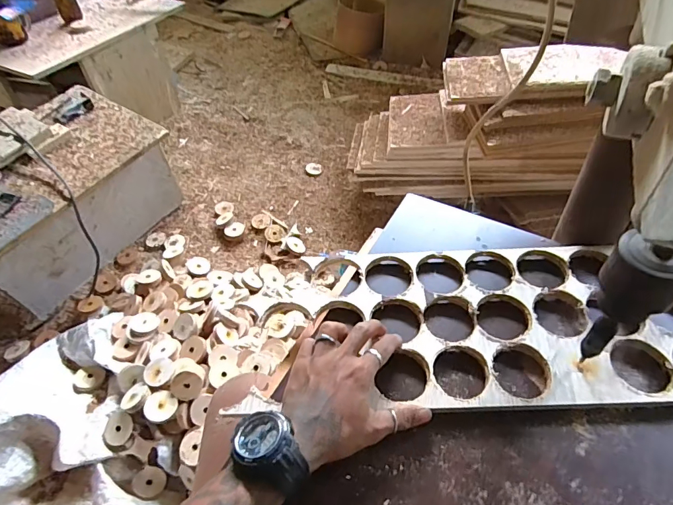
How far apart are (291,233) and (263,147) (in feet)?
1.403

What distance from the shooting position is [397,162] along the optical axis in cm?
115.9

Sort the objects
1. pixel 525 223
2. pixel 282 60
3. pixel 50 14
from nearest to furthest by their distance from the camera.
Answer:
1. pixel 525 223
2. pixel 50 14
3. pixel 282 60

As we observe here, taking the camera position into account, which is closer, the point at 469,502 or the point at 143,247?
the point at 469,502

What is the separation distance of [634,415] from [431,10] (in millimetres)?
1534

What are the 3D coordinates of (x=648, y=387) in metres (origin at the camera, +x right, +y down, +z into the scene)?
(0.302, 0.131, 0.417)

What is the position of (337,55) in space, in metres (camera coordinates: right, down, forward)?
(0.004, -0.801, 1.754)

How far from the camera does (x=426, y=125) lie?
3.598ft

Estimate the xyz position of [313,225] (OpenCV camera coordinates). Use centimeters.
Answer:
(-6.4, -7.7, 120.5)

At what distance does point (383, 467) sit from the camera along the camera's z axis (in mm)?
384

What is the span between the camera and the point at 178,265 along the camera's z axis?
1.098 metres

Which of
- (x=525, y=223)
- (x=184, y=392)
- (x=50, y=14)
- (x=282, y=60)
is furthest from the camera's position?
(x=282, y=60)

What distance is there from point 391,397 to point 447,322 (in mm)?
114

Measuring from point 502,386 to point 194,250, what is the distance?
0.906 metres

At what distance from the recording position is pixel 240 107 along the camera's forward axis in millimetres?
1588

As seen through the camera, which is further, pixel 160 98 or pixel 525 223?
pixel 160 98

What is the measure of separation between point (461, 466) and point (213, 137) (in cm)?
138.0

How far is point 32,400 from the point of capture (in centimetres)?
77.3

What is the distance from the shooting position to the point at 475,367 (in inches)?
17.34

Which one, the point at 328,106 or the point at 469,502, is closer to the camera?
the point at 469,502

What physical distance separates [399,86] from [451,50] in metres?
0.289

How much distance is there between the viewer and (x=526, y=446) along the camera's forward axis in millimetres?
390

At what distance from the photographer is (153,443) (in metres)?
0.725
